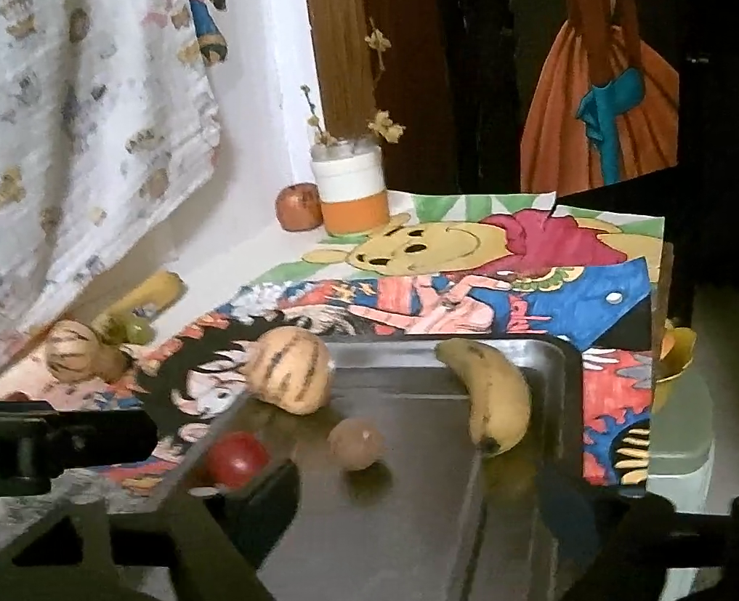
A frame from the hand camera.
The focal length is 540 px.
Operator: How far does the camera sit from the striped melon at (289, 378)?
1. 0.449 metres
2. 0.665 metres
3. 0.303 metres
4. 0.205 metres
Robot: 3. 0.303 metres
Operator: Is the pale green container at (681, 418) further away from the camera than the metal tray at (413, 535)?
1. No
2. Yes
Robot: 2. Yes
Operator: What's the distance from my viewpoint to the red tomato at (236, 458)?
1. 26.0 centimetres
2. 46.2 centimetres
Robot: 1. 26.0 centimetres
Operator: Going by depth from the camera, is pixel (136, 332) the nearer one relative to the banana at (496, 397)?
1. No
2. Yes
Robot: 1. No
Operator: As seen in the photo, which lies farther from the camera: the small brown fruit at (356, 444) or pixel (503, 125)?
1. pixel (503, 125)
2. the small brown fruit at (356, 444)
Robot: 1. pixel (503, 125)
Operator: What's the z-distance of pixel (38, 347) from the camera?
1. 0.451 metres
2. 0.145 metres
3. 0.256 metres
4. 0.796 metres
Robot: 1. 0.451 metres
